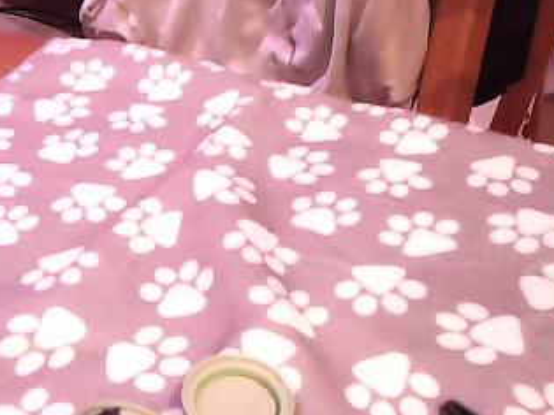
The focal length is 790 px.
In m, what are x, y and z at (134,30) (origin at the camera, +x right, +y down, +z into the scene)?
(-0.119, -0.147, 0.669)

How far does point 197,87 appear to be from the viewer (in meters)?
0.459

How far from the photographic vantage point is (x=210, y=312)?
0.308 meters

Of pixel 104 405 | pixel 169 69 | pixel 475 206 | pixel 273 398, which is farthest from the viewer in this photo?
pixel 169 69

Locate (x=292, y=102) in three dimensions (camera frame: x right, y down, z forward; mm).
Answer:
(9, -57, 440)

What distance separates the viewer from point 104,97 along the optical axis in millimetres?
463

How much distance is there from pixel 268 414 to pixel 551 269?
5.37 inches

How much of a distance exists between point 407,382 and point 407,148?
156 millimetres

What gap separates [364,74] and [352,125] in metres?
0.163

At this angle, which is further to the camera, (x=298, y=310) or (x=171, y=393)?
(x=298, y=310)

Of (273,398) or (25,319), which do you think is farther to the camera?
(25,319)

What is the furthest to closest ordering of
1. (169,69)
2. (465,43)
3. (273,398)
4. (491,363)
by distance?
(465,43), (169,69), (491,363), (273,398)

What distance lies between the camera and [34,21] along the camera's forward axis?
2.531m

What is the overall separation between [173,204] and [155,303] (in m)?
0.060

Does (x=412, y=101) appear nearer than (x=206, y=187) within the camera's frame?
No

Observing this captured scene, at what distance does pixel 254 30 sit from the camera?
2.125 feet

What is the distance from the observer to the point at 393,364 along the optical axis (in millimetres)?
283

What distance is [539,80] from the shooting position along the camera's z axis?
0.866 metres

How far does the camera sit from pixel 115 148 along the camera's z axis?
16.36 inches

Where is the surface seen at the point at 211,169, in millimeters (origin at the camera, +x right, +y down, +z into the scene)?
(-31, -18, 375)

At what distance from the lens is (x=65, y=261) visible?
337 millimetres

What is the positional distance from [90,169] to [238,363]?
0.560 feet

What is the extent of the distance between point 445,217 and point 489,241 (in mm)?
24
